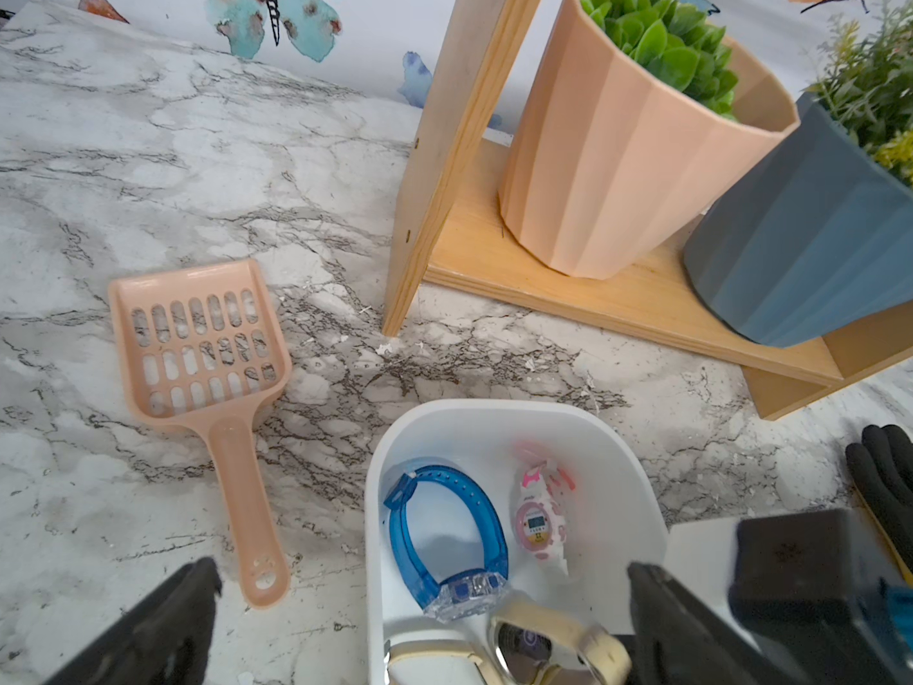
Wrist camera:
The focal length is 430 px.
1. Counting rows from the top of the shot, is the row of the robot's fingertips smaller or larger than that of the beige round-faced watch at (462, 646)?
smaller
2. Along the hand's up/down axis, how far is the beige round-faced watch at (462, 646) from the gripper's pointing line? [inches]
5.5 down
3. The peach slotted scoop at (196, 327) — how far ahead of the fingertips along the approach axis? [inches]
7.7
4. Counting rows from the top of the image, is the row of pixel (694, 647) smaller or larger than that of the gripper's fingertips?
larger
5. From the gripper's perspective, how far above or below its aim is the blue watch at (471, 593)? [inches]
4.5 down
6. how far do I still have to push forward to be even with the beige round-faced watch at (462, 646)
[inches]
2.6
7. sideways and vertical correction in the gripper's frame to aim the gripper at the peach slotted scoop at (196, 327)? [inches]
5.8 left; 1.4 down
